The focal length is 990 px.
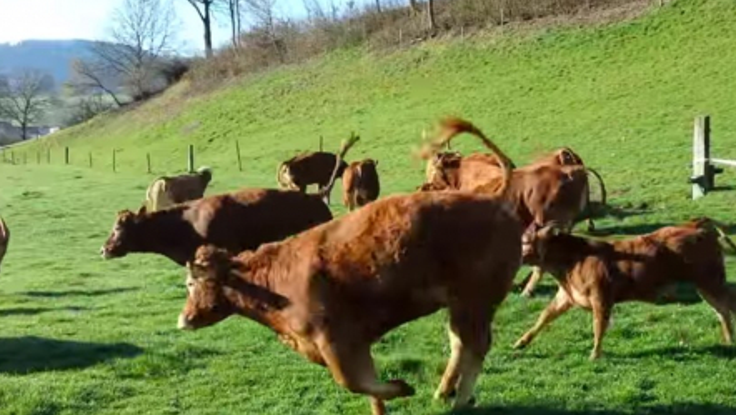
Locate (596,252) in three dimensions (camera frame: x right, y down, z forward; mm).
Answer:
(2173, 426, 9242)

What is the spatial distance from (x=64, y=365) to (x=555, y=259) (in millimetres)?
5169

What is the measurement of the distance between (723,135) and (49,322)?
19432 mm

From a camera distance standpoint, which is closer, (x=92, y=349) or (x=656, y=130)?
(x=92, y=349)

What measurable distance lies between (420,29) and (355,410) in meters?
50.8

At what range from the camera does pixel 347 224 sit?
25.1 ft

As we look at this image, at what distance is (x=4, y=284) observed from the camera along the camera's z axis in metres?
17.1

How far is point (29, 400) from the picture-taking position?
8934mm

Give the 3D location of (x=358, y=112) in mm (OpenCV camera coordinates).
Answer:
(-413, -4461, 46634)

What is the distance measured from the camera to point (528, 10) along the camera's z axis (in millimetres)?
52319

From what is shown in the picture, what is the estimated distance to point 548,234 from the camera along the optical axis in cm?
931

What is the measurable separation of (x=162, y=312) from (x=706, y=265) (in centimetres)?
711

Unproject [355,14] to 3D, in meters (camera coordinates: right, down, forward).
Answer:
(-0.79, -12.72, 65.43)

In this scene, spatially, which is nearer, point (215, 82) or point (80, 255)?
point (80, 255)

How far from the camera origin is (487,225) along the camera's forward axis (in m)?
7.40

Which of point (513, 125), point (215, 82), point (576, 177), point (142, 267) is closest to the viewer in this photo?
point (576, 177)

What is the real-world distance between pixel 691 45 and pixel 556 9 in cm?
1261

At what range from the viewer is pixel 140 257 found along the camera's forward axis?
19159mm

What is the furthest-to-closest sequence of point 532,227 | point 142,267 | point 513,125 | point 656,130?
point 513,125 > point 656,130 > point 142,267 > point 532,227

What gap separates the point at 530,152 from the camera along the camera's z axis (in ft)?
101

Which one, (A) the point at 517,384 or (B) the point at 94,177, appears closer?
(A) the point at 517,384

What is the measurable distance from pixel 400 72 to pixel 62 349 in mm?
41948

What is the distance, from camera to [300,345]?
24.5 feet
